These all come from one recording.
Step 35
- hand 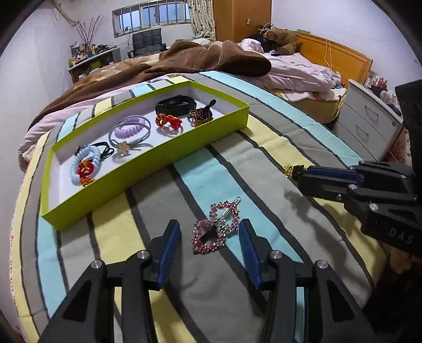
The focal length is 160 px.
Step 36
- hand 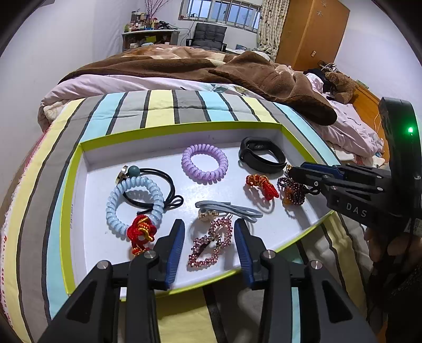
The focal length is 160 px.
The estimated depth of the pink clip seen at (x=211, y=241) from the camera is 127 mm.
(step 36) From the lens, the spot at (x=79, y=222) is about 108 mm away.
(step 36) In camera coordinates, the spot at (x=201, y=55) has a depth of 795 mm.
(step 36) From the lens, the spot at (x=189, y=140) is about 188 mm away.
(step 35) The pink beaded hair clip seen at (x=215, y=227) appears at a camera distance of 124 mm.
